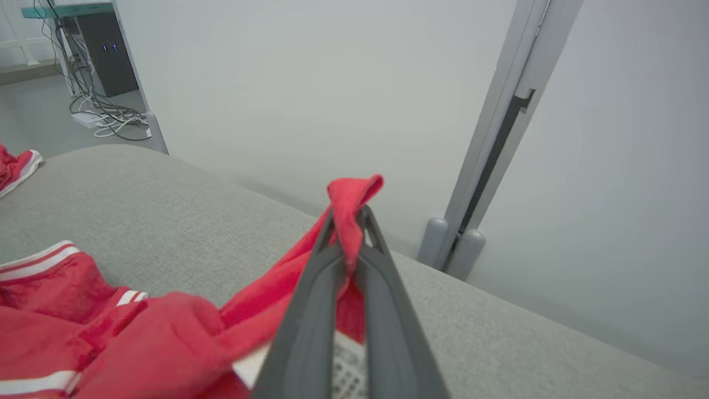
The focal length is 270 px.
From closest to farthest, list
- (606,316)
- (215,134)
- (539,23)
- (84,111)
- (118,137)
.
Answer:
(539,23) < (606,316) < (215,134) < (118,137) < (84,111)

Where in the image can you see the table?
(177, 236)

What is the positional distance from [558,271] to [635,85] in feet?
0.997

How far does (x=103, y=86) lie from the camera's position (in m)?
1.538

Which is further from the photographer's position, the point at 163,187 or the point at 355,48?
the point at 355,48

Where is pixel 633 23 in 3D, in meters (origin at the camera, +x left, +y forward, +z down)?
(-0.309, 0.276, -0.191)

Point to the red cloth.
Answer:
(348, 210)

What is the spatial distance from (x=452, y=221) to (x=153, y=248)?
46.4cm

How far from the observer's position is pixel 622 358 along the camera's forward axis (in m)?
0.227

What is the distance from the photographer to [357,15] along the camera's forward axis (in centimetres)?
41.8

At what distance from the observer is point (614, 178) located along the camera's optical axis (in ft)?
1.161

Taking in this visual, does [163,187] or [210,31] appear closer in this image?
[163,187]

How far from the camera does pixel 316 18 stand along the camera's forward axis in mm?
454

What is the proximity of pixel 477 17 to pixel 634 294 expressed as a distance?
1.599 feet

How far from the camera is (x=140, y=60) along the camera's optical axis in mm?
772

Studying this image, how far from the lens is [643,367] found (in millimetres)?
221

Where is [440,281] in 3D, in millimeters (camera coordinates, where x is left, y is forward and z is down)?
(-90, 277, 87)

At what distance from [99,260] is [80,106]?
1875 mm

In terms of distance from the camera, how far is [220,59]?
2.005ft
